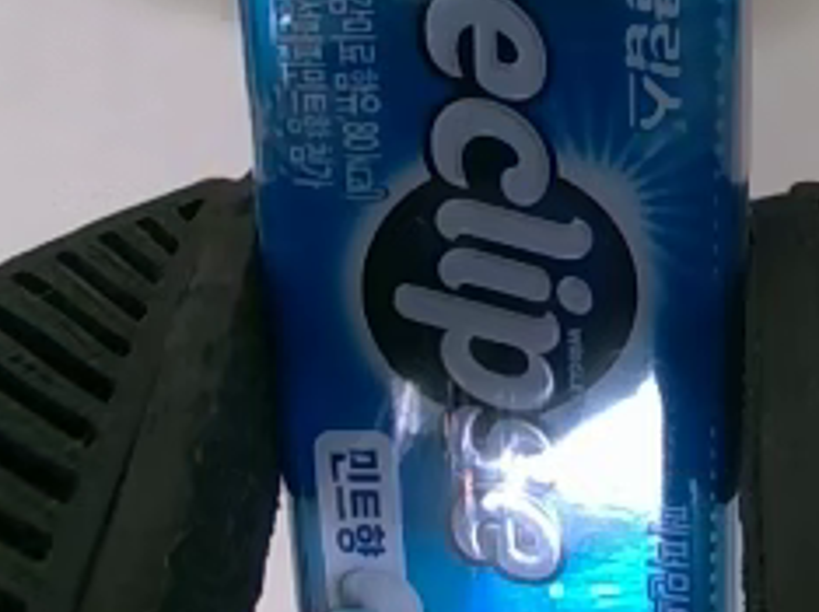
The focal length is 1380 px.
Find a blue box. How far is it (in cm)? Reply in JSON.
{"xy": [491, 1], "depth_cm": 9.9}
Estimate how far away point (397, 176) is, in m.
0.102
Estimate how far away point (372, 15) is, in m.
0.099
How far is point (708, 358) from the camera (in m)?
0.106
